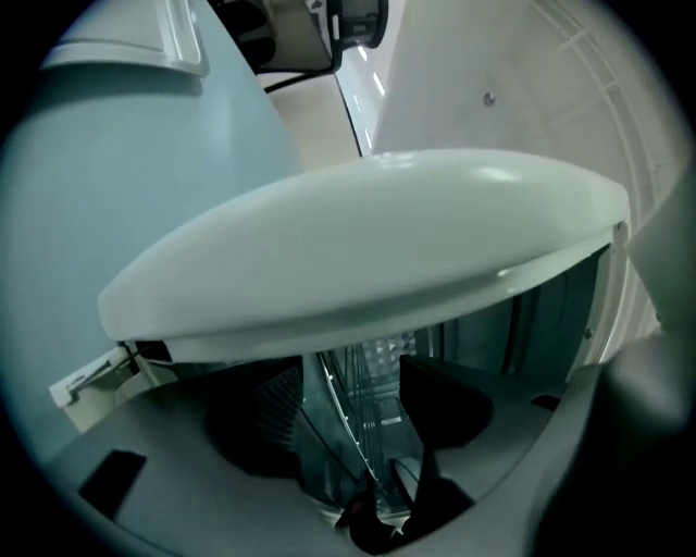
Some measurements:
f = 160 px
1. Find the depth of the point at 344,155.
About 56.3 cm
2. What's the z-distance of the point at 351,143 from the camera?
About 55.3 cm
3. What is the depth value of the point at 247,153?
About 17.9 cm
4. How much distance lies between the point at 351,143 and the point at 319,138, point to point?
About 13.4 cm
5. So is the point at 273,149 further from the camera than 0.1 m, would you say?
Yes
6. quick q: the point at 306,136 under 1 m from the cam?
Yes
